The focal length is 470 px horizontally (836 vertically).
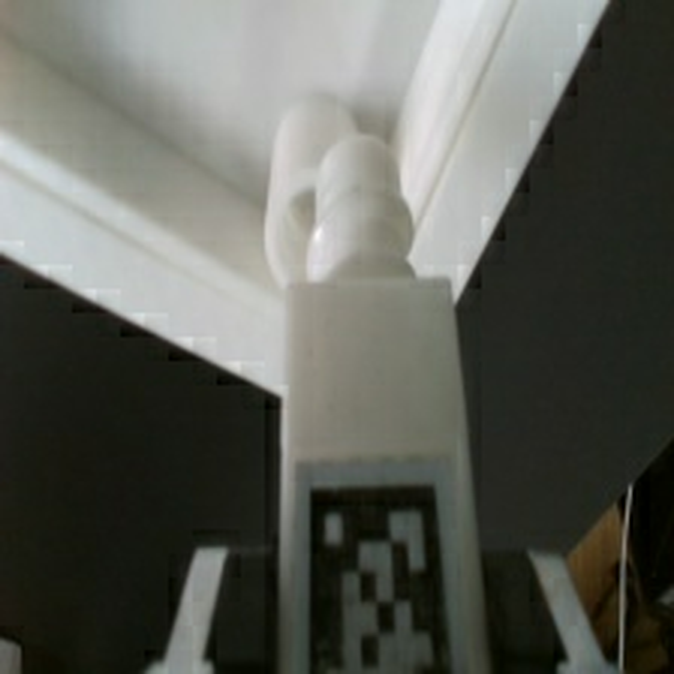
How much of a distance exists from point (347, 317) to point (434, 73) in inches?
3.28

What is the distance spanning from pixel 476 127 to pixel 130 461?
192 millimetres

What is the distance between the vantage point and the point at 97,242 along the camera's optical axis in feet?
0.491

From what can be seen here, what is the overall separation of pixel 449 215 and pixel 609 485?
0.525 feet

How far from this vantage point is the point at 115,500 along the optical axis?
253 mm

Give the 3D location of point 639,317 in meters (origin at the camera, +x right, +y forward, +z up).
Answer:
(0.124, 0.199, 0.003)

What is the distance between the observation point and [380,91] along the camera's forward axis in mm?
158

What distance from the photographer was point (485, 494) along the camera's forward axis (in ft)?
0.817

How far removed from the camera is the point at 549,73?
12.5 cm

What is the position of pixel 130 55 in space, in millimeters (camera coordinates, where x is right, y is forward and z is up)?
(-68, 153, 50)

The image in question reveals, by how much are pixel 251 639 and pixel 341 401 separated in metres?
0.024

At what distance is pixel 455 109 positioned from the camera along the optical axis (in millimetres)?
131

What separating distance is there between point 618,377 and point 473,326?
0.070 m

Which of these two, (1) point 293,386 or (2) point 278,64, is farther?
(2) point 278,64

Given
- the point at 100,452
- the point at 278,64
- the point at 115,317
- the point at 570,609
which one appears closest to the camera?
the point at 570,609

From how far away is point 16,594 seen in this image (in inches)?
11.57

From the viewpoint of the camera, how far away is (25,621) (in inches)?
12.14

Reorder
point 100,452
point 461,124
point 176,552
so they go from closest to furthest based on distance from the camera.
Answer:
point 461,124
point 100,452
point 176,552

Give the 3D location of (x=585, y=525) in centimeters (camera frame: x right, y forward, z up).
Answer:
(13.2, 26.0, -5.9)

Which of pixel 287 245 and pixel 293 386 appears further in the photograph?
pixel 287 245

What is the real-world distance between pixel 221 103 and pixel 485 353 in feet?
0.407

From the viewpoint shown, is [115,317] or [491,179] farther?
[115,317]

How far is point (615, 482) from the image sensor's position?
0.245 m
